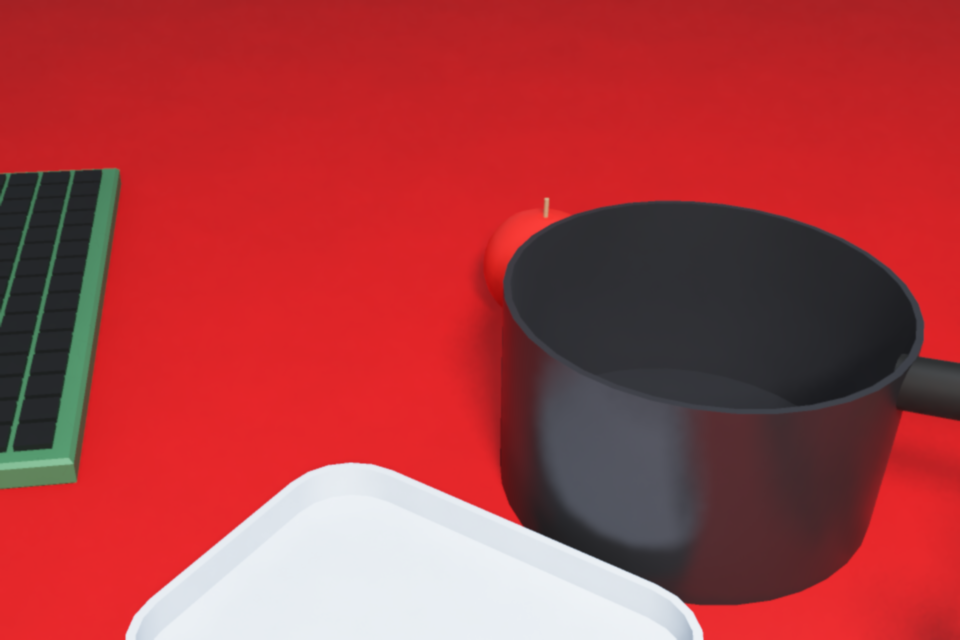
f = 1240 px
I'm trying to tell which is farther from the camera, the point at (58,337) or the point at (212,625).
The point at (58,337)
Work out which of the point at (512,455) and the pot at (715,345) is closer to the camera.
The point at (512,455)
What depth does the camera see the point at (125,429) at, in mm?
Approx. 574mm
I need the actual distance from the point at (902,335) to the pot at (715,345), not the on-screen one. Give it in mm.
Approx. 115mm
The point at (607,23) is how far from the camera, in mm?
Approx. 1099mm
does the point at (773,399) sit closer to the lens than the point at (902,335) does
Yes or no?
No
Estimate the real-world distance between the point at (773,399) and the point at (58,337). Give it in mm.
Approx. 351mm
